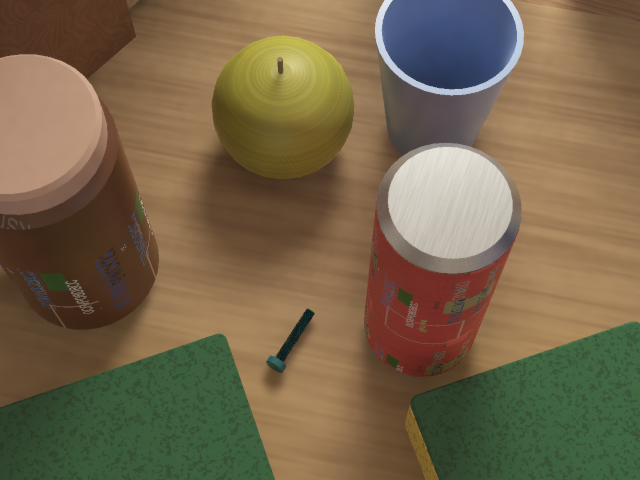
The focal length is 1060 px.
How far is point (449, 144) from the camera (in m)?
0.395
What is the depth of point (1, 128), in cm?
39.0
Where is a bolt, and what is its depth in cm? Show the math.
Location: (289, 343)
Edge pixels: (273, 368), (311, 310)
Size in pixels = √((311 − 273)² + (368 − 310)²) = 69 px
True size ≈ 3.4 cm
Distance = focal length × true size / size in pixels = 1060 × 3.4 / 69 = 52.2 cm
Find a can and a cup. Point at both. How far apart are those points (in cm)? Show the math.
Can: pixel (437, 255), depth ≈ 37.4 cm
Cup: pixel (444, 61), depth ≈ 53.5 cm
Gap across the image ≈ 9.8 cm
Depth gap = 53.5 − 37.4 = 16.1 cm
Straight-line distance = √(gap across the image² + depth gap²) = √(9.8² + 16.1²) = 18.8 cm
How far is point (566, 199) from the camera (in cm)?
53.2
